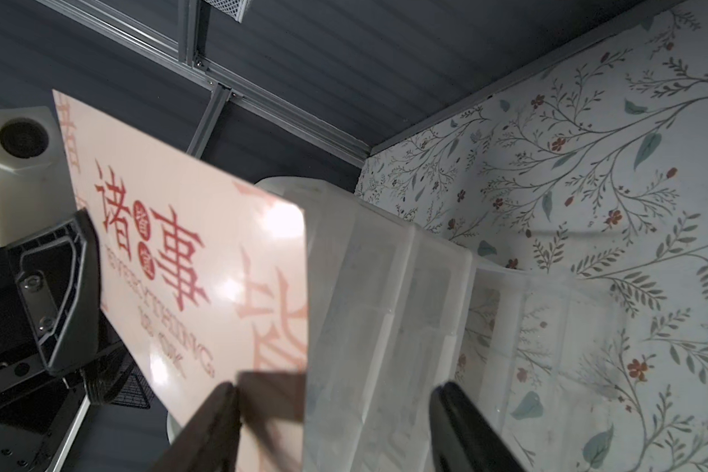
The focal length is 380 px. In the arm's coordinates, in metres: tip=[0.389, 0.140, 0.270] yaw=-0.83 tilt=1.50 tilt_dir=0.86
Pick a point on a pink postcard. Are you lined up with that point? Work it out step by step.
Pink postcard: pixel (202, 241)
Where the gripper would land, going straight down: (342, 402)
Gap right in the picture: about 0.011 m (measured parallel to the ground, though from here the point appears left of the landing spot)
Gap up in the picture: about 0.018 m
Picture right, in the arm's axes = (cos(yaw), sin(yaw)) = (cos(-0.83), sin(-0.83)) = (0.675, -0.738)
Picture up, in the arm's axes = (-sin(yaw), cos(yaw)) = (0.738, 0.675)
Move = gap right * picture right + gap up * picture up = 0.011 * (0.675, -0.738) + 0.018 * (0.738, 0.675) = (0.021, 0.004) m
New position = tip + move = (0.389, 0.140) + (0.021, 0.004) = (0.410, 0.144) m
Length of the move = sqrt(0.021^2 + 0.004^2) = 0.021 m
Lined up (within 0.02 m)? 0.021 >= 0.02, so no
